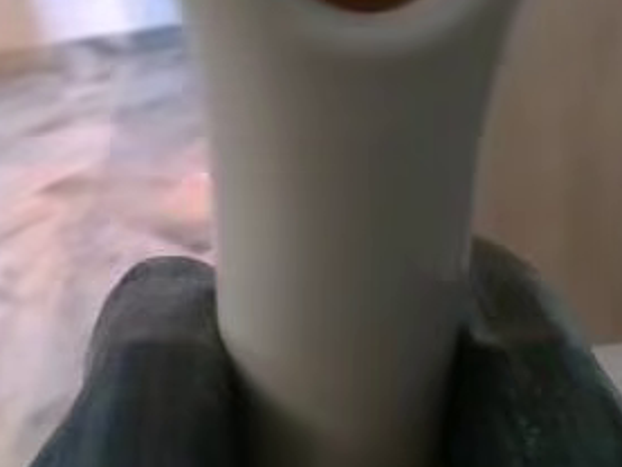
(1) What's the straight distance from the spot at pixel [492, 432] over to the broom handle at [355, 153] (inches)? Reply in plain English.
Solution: Around 0.9 inches, point to point.
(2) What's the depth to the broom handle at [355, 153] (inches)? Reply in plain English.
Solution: I'd estimate 2.4 inches.
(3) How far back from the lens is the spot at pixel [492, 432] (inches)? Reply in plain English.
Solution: I'd estimate 2.7 inches.
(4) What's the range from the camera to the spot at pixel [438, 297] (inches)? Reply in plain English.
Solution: Approximately 2.8 inches.
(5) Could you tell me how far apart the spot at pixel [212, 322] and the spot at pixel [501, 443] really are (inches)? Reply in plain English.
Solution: My estimate is 1.0 inches.
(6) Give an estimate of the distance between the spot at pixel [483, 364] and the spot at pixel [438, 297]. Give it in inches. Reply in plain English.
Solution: Best guess: 0.3 inches.
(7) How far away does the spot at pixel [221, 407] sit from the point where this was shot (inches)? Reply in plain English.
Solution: The spot at pixel [221, 407] sits about 2.7 inches away.
